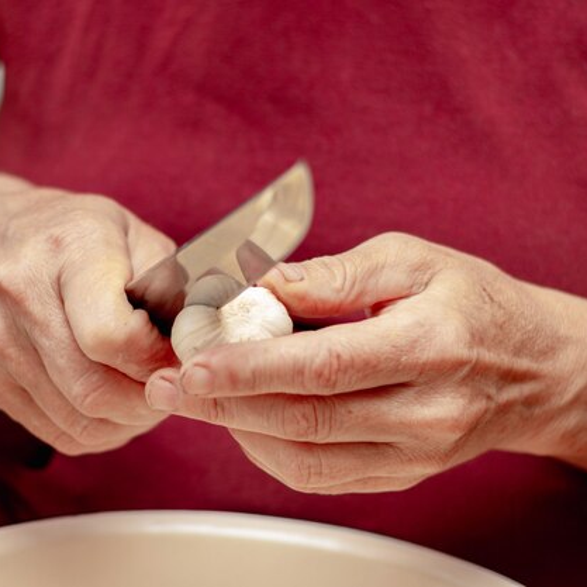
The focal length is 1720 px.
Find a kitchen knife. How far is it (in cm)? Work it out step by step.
Position in the image: (231, 247)
Endpoints: (140, 307), (313, 192)
Span in the image = sqrt((313 - 140)^2 + (307 - 192)^2) = 208 px
Real span: about 7.8 cm
Distance = focal length * real span / span in the image = 1720 * 7.8 / 208 = 64.5 cm
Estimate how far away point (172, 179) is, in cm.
91.5
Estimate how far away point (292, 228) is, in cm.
63.4
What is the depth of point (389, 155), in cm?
88.3
